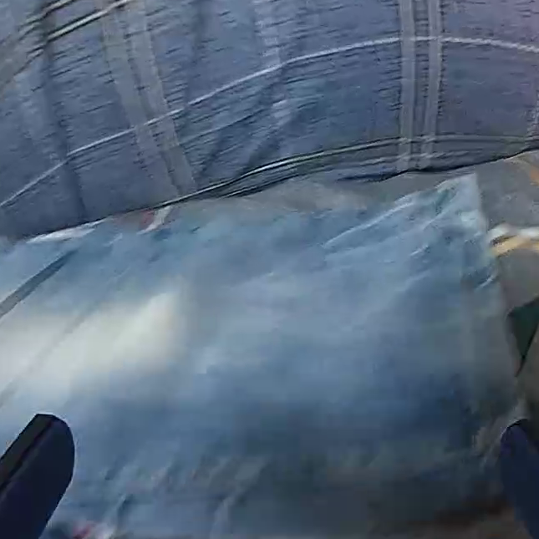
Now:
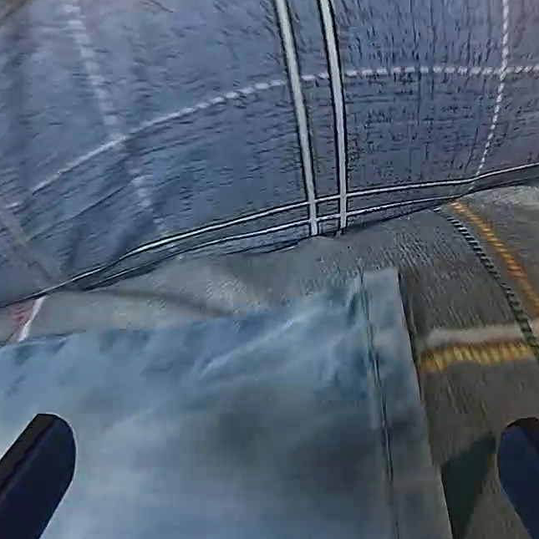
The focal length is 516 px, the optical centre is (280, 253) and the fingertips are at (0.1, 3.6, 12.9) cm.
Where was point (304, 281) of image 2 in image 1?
[400, 193]
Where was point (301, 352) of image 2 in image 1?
[404, 229]
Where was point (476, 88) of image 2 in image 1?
[531, 62]
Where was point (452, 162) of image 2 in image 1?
[512, 119]
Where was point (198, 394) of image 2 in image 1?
[318, 259]
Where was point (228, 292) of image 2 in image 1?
[338, 199]
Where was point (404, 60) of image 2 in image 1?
[483, 34]
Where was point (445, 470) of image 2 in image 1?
[511, 316]
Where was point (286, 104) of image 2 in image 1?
[400, 55]
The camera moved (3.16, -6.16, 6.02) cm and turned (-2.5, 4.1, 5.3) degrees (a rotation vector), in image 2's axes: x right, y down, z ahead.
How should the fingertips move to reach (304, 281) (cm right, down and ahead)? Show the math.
In image 1: (400, 193)
Lens distortion: small
Corrected for the turn = (400, 193) rotated by (2.5, -4.1, -5.3) degrees = (355, 162)
Parallax in y = 162 − 281 = -119 px
Pixels from centre = 162 − 253 = -91 px
Depth = (focal length × move down − pixels from centre × move ahead) / parallax = (516 × (-6.16) − (-91) × 6.02) / (-119) = (-3178.56 − (-547.82)) / (-119) = -2630.74 / (-119) = 22.1 cm
Right of the camera = (x − centre x) × depth / focal length = (304 − 280) × 22.1 / 516 = 1.0 cm
Down from the camera = (y − centre y) × depth / focal length = (281 − 253) × 22.1 / 516 = 1.2 cm
From the fingertips = (right, down, depth) − fingertips = (1.0, 1.2, 22.1) − (0.1, 3.6, 12.9) = (0.9, -2.4, 9.2) cm
Between the fingers? no
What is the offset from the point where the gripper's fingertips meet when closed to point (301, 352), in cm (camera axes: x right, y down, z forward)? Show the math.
In image 1: (404, 229)
Lens distortion: small
Corrected for the turn = (404, 229) rotated by (2.5, -4.1, -5.3) degrees = (362, 197)
Parallax in y = 197 − 352 = -155 px
Pixels from centre = 197 − 253 = -56 px
Depth = (focal length × move down − pixels from centre × move ahead) / parallax = (516 × (-6.16) − (-56) × 6.02) / (-155) = (-3178.56 − (-337.12)) / (-155) = -2841.44 / (-155) = 18.3 cm
Right of the camera = (x − centre x) × depth / focal length = (301 − 280) × 18.3 / 516 = 0.7 cm
Down from the camera = (y − centre y) × depth / focal length = (352 − 253) × 18.3 / 516 = 3.5 cm
From the fingertips = (right, down, depth) − fingertips = (0.7, 3.5, 18.3) − (0.1, 3.6, 12.9) = (0.6, -0.1, 5.4) cm
Between the fingers? no
